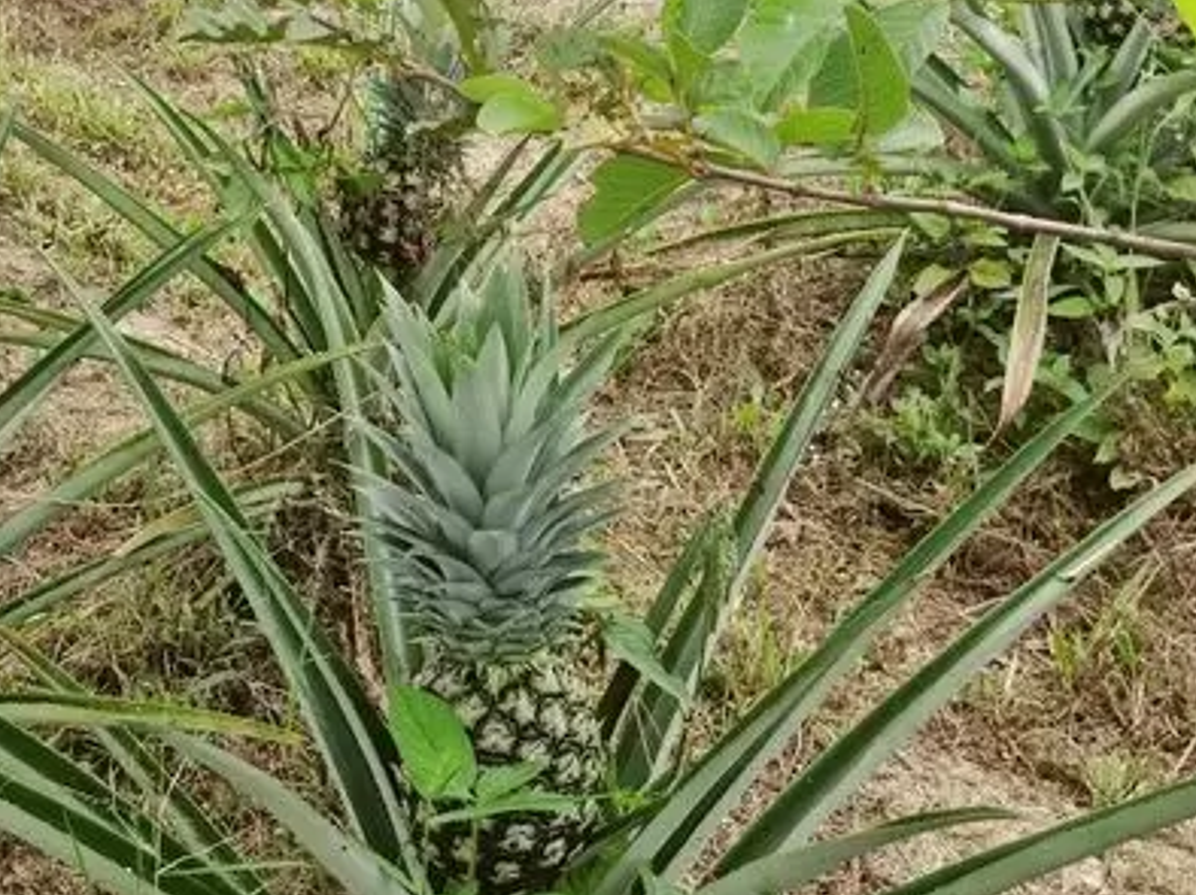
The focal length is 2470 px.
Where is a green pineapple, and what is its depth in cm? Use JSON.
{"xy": [502, 553], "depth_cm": 127.2}
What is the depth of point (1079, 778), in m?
1.58
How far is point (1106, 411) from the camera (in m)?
1.77
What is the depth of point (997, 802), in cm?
156.5
